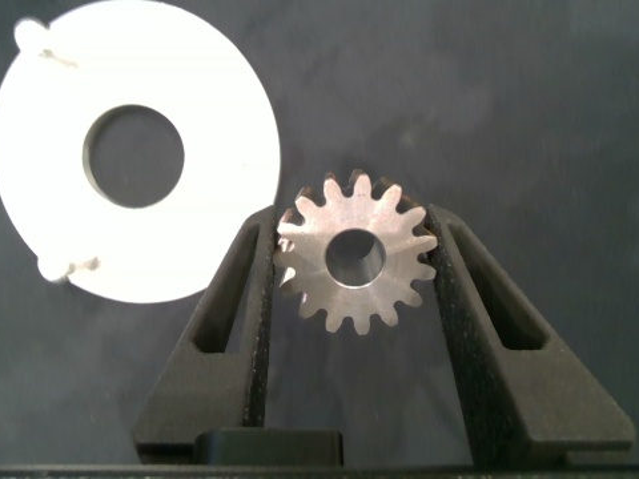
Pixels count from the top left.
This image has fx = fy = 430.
(1) How far is the disc at (226, 147) located from point (196, 354)?
Solution: It comes to 5.7in.
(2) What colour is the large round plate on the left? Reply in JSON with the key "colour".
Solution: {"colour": "white"}
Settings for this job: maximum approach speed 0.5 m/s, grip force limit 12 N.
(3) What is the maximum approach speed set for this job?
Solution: The maximum approach speed is 0.5 m/s.
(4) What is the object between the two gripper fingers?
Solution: It is a metal gear.
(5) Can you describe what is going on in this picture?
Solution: A gripper with two dark fingers is holding a small metal part with teeth around its edge and a hole through its middle. Next to it, a flat round plate with a central hole and two small rounded pegs lies on a dark surface.
(6) How do point (451, 176) and point (619, 434) compare, which is closer to the camera?
Solution: Point (619, 434) is closer to the camera.
